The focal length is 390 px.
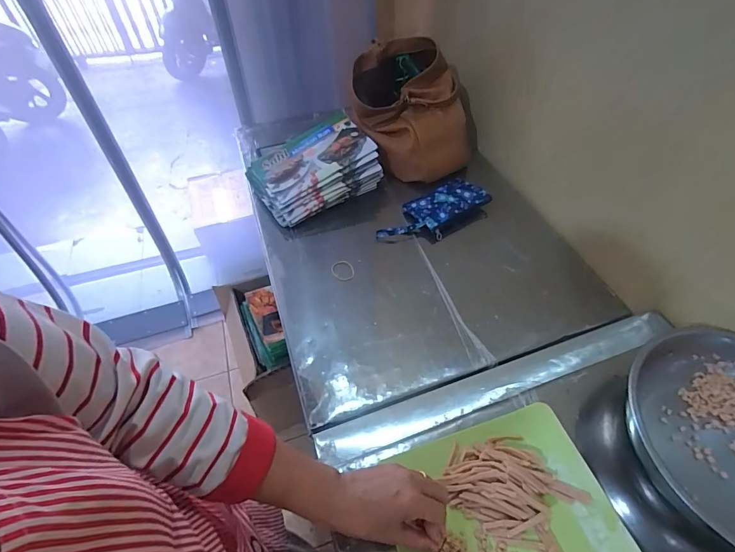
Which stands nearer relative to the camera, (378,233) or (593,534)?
(593,534)

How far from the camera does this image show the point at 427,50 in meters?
0.963

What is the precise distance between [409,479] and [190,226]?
1926mm

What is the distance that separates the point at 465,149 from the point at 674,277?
0.499 m

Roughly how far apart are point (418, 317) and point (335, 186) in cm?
35.9

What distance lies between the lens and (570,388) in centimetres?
53.0

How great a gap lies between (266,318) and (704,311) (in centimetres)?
88.6

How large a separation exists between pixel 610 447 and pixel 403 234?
1.710 feet

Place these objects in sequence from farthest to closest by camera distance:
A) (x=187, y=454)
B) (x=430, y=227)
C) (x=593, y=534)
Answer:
1. (x=430, y=227)
2. (x=593, y=534)
3. (x=187, y=454)

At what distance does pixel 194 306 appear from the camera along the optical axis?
1.608 m

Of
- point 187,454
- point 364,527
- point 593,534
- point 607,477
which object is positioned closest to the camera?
point 187,454

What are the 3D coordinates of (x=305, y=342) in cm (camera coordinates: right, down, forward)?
(-10.7, 11.5, 68.7)

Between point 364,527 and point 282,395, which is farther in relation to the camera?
point 282,395

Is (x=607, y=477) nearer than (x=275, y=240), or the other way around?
(x=607, y=477)

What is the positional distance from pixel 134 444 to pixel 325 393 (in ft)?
1.095

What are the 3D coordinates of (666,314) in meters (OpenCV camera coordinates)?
(0.516, 0.066, 0.668)

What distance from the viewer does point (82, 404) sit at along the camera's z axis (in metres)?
0.280

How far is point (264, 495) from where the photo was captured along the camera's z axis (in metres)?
0.371

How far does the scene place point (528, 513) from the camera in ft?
1.412

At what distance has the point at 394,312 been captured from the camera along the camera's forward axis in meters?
0.723

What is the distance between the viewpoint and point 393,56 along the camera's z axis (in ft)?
3.257

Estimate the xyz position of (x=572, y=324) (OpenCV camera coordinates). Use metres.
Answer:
(0.365, 0.085, 0.694)

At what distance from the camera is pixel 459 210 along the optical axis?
0.870 m
